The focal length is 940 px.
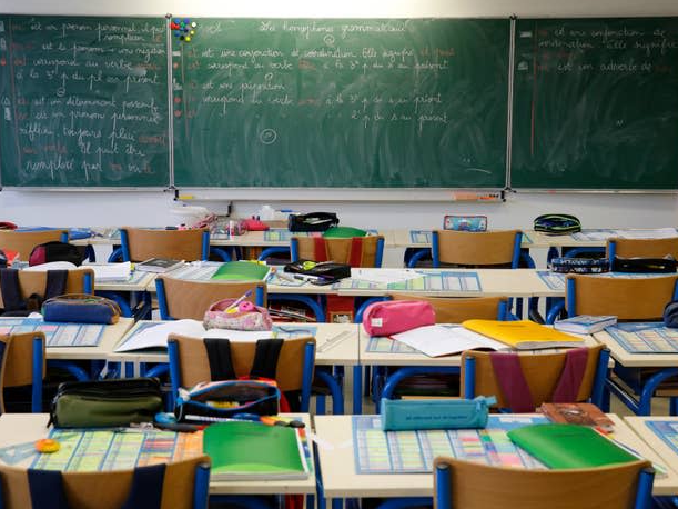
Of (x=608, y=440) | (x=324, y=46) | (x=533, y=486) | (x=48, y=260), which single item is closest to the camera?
(x=533, y=486)

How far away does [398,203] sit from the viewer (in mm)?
7656

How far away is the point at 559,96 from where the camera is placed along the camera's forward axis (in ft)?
24.4

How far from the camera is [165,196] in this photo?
25.0 ft

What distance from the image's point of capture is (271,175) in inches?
297

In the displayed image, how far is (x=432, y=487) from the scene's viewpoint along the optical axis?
2242 millimetres

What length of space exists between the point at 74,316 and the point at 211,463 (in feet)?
5.76

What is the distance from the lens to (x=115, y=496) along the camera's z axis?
6.78 ft

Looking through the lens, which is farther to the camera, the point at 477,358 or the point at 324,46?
the point at 324,46

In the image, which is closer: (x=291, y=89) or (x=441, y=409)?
(x=441, y=409)

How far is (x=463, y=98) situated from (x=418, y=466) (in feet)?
17.9

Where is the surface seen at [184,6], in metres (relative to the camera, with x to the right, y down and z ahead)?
(-1.20, -1.94, 7.36)

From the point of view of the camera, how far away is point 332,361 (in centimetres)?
328

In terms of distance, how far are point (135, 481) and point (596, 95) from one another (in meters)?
6.20

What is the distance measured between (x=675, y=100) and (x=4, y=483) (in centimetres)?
656

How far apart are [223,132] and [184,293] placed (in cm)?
358

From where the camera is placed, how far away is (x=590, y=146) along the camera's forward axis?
7.51m

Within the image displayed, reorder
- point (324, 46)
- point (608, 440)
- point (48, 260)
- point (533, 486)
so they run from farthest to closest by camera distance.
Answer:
point (324, 46), point (48, 260), point (608, 440), point (533, 486)

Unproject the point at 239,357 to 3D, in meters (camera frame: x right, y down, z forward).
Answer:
(-0.32, 0.33, 3.06)

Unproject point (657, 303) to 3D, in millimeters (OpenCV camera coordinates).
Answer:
(1399, 217, 4159)

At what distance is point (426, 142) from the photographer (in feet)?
24.7

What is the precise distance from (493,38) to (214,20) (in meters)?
2.18

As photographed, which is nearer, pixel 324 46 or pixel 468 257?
pixel 468 257
